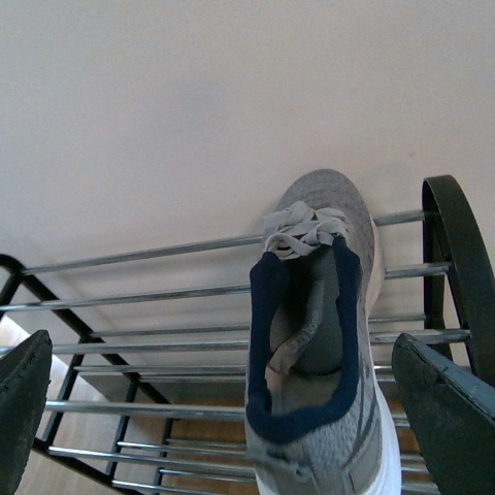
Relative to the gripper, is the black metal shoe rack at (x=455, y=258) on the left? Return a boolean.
False
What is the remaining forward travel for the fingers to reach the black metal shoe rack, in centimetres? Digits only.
14.2
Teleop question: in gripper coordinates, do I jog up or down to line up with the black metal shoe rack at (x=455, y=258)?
down
